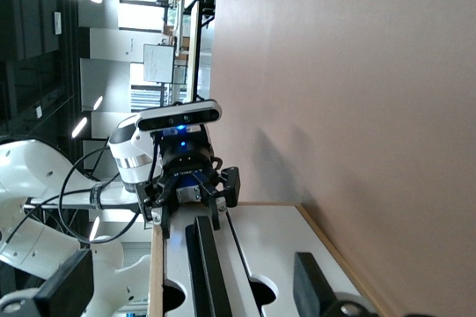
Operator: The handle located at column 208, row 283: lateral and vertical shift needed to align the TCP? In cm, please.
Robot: 0.3 right, 6.8 down
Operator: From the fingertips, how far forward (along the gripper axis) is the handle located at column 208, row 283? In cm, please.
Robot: 9.3
